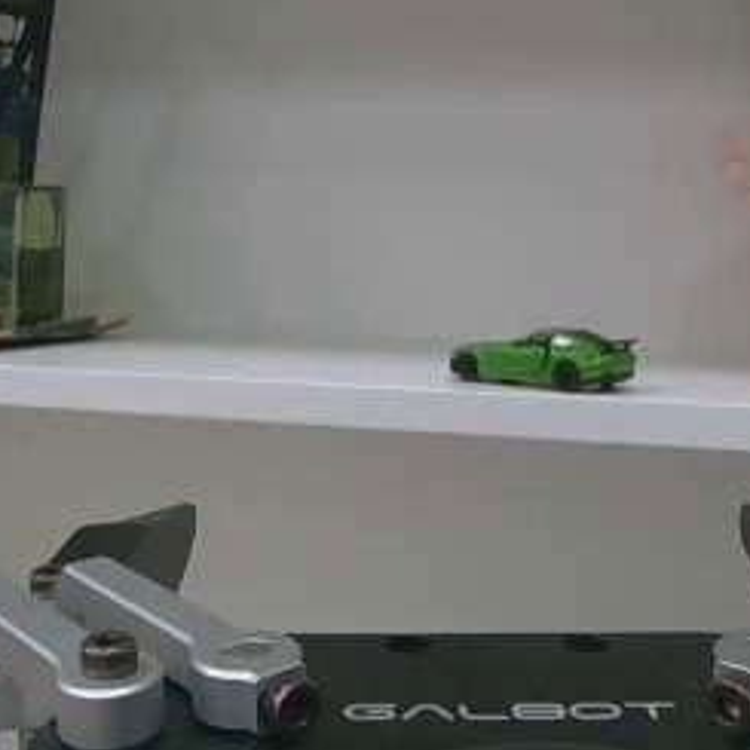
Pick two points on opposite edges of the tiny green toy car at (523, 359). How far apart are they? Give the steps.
Actual size ≈ 7.9 cm
Edge pixels: (451, 359), (635, 359)
Size in the image = 635 − 451 = 184 px
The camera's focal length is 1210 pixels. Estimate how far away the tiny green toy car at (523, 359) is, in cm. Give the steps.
Depth = focal length × actual size ÷ size in the image = 1210 × 7.9 ÷ 184 = 52.0 cm
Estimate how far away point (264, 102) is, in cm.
76.5
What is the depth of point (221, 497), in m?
0.775
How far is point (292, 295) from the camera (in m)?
0.760
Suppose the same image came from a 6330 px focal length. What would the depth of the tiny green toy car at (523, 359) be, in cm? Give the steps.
Depth = focal length × actual size ÷ size in the image = 6330 × 7.9 ÷ 184 = 271.8 cm
